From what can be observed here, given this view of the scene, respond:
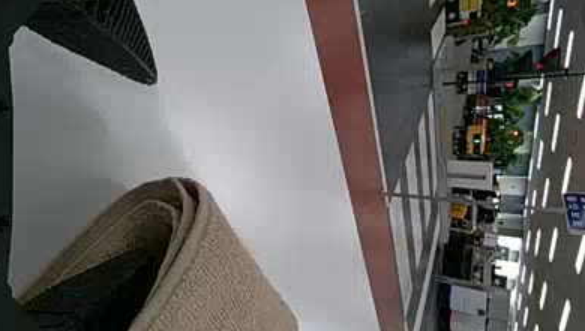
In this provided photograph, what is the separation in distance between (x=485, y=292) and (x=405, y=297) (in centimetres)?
421.5

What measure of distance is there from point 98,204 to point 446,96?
808.1cm

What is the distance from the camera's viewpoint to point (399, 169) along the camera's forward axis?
424.4cm

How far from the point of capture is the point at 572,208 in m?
2.697

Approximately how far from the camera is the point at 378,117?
339.1 cm

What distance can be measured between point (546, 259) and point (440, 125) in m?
3.950

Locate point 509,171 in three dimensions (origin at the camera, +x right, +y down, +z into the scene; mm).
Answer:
(6312, 177, 9538)

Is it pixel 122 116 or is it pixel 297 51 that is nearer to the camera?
pixel 122 116

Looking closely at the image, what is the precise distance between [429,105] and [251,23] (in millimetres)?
6141

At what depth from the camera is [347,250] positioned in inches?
20.44

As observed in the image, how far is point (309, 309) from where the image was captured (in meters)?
0.425

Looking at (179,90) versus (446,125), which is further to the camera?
(446,125)

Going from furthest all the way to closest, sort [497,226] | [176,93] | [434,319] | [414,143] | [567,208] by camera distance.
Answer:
1. [497,226]
2. [434,319]
3. [414,143]
4. [567,208]
5. [176,93]

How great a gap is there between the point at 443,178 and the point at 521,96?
14.556 feet

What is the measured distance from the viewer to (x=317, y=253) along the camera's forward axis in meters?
0.434

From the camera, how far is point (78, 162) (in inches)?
7.05

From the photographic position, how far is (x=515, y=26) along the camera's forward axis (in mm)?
7453

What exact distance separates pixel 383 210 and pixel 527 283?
6.857 metres

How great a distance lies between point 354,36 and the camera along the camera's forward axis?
8.978 feet

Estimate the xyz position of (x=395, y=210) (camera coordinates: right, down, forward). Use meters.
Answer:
(1.310, 0.576, 4.182)

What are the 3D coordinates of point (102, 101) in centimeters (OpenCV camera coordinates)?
(-11.2, -3.8, 18.9)

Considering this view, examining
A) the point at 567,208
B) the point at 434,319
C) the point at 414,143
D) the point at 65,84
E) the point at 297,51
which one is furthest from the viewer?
the point at 434,319

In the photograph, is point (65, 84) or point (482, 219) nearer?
point (65, 84)
